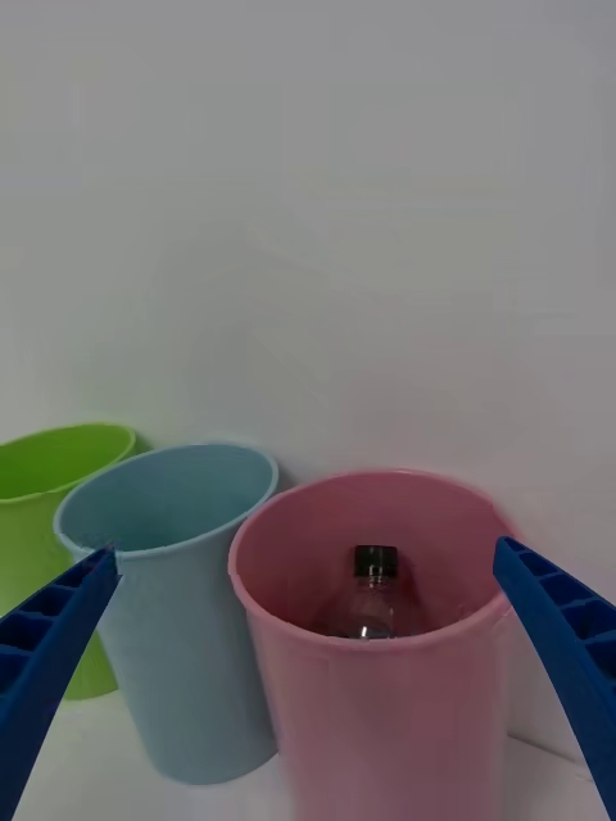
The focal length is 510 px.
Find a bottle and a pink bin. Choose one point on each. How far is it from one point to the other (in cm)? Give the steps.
Bottle: pixel (375, 600), depth ≈ 36.0 cm
Pink bin: pixel (371, 731), depth ≈ 24.6 cm
Gap in the image plane ≈ 2.9 cm
Depth gap = 36.0 - 24.6 = 11.4 cm
Total distance = sqrt(gap in the image plane^2 + depth gap^2) = sqrt(2.9^2 + 11.4^2) = 11.8 cm
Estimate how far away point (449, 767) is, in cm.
26.0
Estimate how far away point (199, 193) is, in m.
0.37
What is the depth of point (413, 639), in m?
0.22
